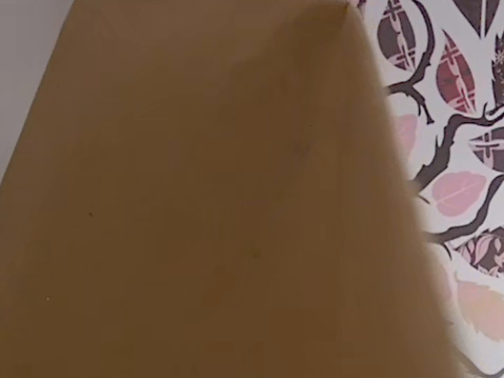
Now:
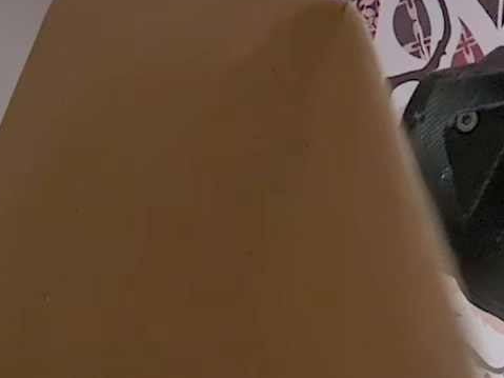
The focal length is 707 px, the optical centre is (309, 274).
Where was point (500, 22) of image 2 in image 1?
[483, 32]
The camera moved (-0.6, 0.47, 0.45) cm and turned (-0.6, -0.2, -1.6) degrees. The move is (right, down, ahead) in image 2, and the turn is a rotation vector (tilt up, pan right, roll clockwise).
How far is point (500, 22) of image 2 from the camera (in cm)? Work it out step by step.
In image 1: (483, 32)
Lens distortion: small, but non-square pixels can throw off triangulation
Depth by eye: about 70.9 cm
